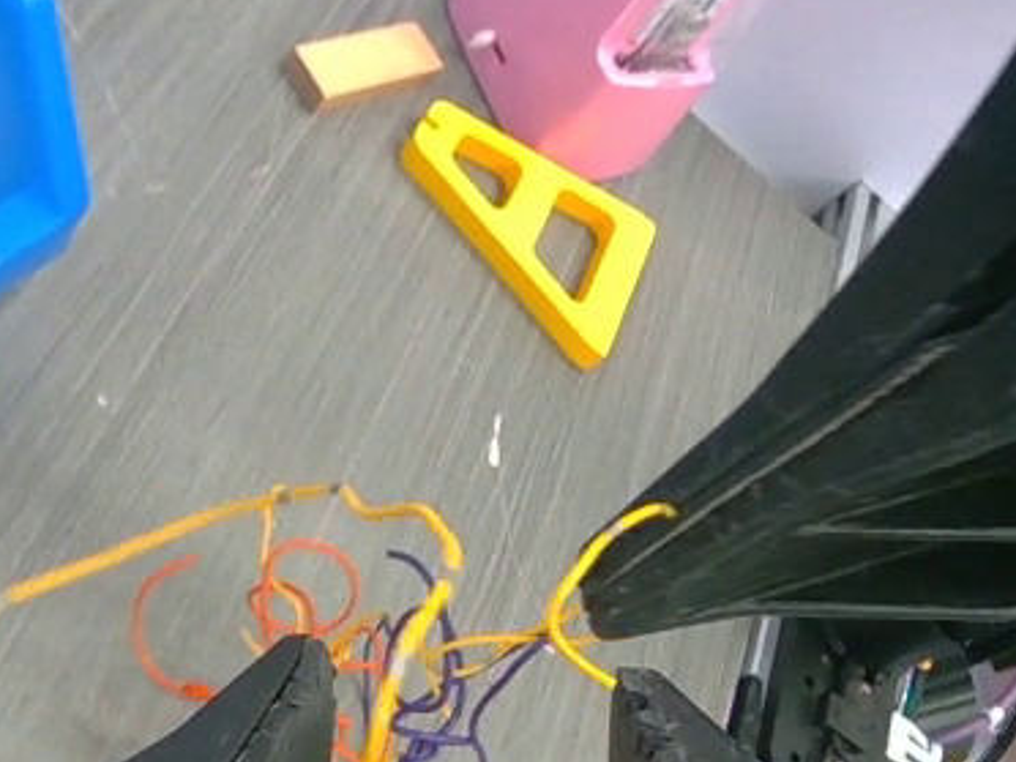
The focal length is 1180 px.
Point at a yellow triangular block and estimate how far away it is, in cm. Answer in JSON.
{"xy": [454, 137], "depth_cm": 53.2}
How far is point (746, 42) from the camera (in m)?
0.688
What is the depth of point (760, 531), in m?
0.181
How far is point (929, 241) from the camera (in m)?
0.169
